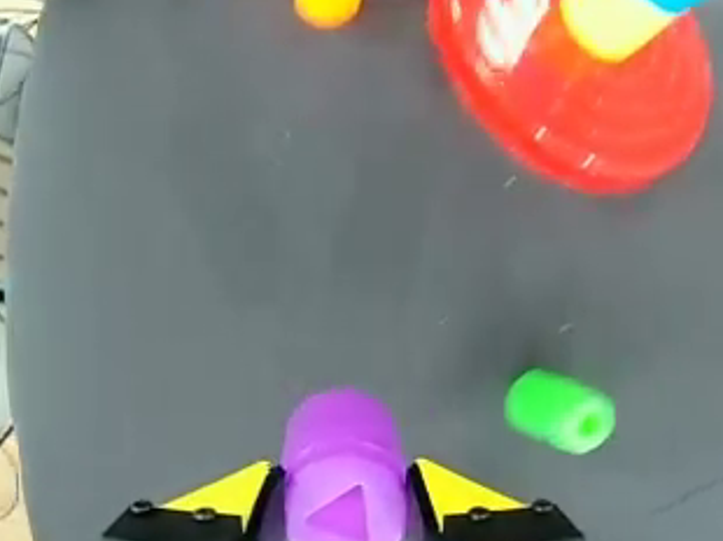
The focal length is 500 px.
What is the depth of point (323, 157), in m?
0.215
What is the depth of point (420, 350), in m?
0.221
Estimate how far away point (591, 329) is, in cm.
23.0
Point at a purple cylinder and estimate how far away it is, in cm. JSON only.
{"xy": [344, 479], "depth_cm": 9.4}
